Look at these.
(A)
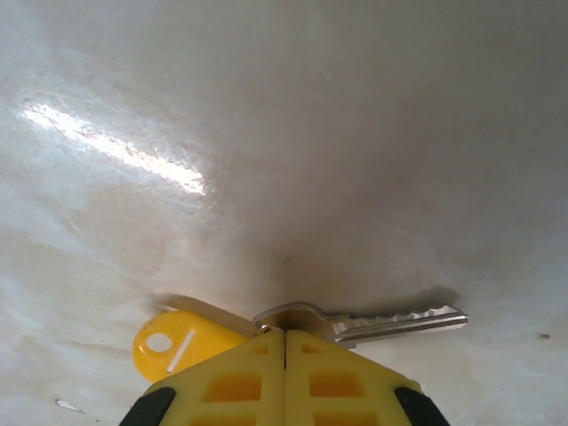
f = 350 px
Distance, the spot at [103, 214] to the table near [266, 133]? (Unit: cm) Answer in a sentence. distance from the spot at [103, 214] to the table near [266, 133] is roughly 4.1 centimeters
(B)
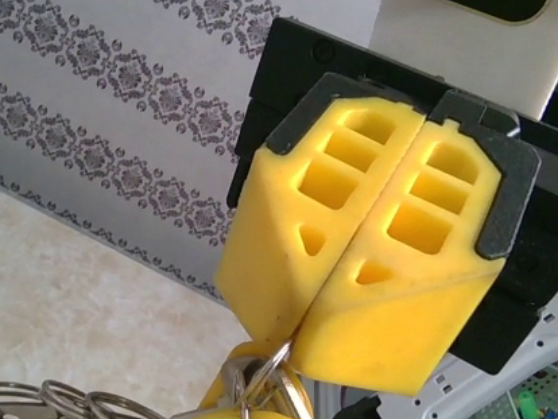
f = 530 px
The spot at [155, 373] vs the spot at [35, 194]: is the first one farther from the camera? no
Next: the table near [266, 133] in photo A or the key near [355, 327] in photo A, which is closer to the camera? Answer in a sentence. In the depth comparison of the table near [266, 133] in photo A and the key near [355, 327] in photo A, the closer one is the table.
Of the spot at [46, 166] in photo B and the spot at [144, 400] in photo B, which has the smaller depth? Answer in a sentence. Looking at the spot at [46, 166] in photo B and the spot at [144, 400] in photo B, the camera sits closer to the spot at [144, 400] in photo B.
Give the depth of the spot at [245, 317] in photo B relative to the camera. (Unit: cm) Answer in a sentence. The estimated depth of the spot at [245, 317] in photo B from the camera is 10.1 centimeters.
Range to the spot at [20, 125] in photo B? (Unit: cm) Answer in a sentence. The spot at [20, 125] in photo B sits 72.7 centimeters from the camera.
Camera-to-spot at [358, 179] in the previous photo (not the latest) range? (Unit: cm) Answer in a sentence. The camera's distance to the spot at [358, 179] in the previous photo (not the latest) comes out to 6.7 centimeters.
